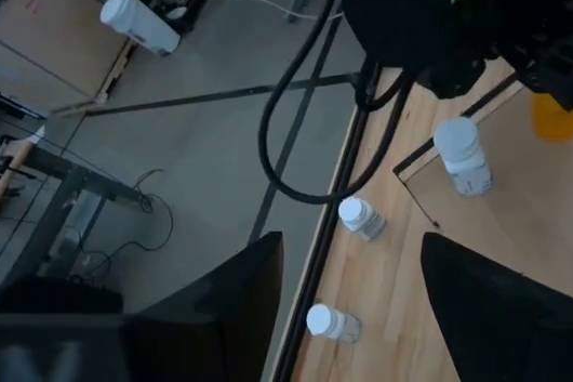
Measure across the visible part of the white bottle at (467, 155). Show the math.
Physical span: about 3.5 cm
Edges: (444, 163), (482, 151)
Apparent span = sqrt((482 - 444)^2 + (163 - 151)^2) = 40 px
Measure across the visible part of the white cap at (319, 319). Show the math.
Physical span: about 3.9 cm
Edges: (316, 304), (322, 334)
Apparent span = sqrt((322 - 316)^2 + (334 - 304)^2) = 31 px
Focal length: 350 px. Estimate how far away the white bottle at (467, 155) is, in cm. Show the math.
Distance from the camera = focal length * physical span / apparent span = 350 * 3.5 / 40 = 30.6 cm
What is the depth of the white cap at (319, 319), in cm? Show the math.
Distance from the camera = focal length * physical span / apparent span = 350 * 3.9 / 31 = 44.0 cm
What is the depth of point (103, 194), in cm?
247.9
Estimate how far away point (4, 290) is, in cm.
177.2
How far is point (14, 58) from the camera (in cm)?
359.0
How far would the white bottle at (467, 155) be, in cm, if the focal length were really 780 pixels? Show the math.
Distance from the camera = focal length * physical span / apparent span = 780 * 3.5 / 40 = 68.2 cm
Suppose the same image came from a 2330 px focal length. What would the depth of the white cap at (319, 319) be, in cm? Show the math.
Distance from the camera = focal length * physical span / apparent span = 2330 * 3.9 / 31 = 293.1 cm
